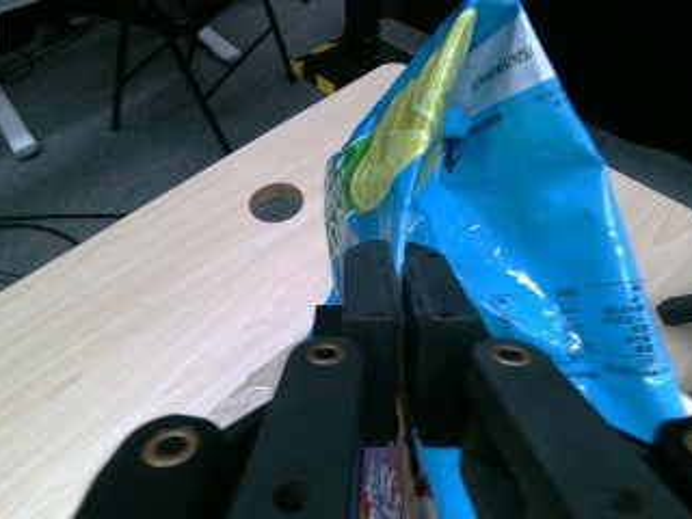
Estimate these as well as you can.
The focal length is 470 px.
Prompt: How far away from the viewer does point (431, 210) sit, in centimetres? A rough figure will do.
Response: 15 cm.

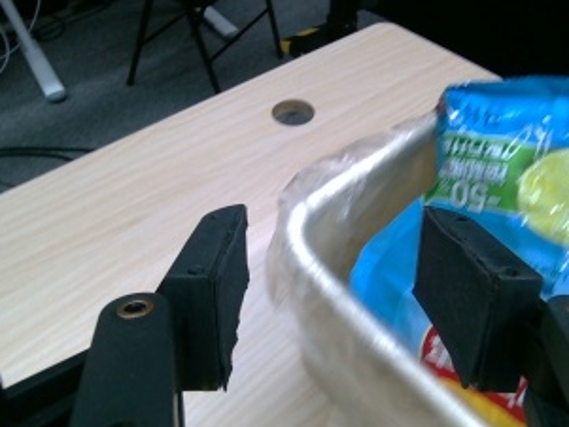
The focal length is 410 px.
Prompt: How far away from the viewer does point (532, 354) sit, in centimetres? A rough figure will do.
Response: 7 cm.

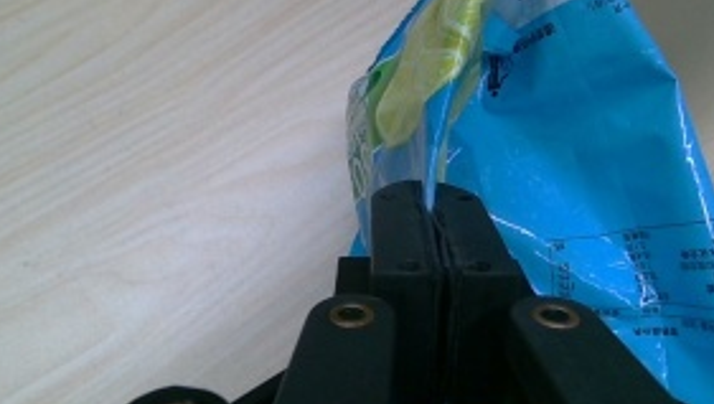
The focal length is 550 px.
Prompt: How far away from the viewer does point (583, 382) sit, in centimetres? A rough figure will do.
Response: 6 cm.

